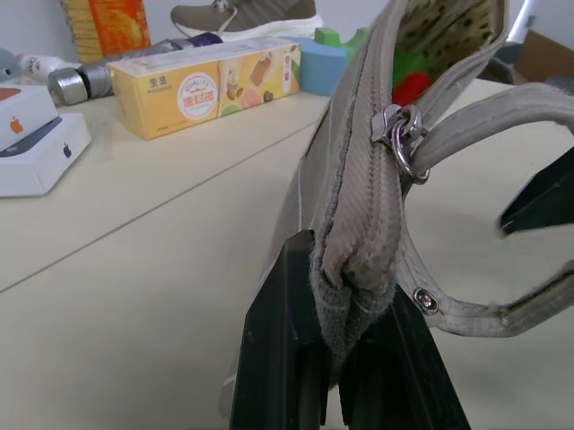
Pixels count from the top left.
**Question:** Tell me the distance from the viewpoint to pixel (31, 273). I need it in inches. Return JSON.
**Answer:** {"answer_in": 7.7}

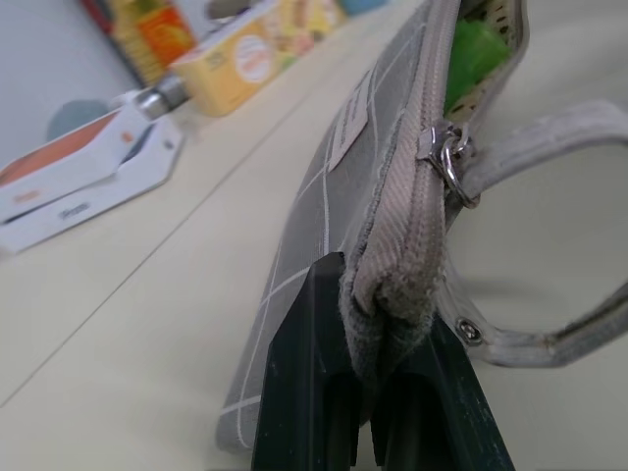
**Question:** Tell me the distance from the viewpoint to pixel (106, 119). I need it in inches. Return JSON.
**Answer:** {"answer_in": 14.2}

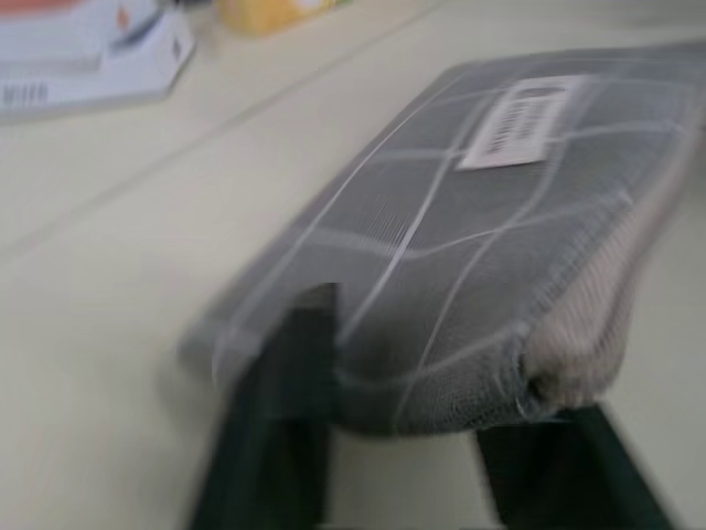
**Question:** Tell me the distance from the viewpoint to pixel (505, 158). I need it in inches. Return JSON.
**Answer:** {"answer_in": 4.8}

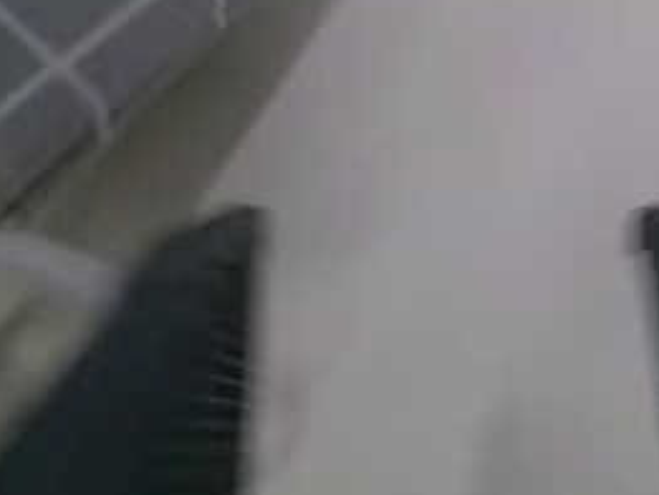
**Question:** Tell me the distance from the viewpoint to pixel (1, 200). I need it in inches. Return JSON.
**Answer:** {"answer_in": 4.9}

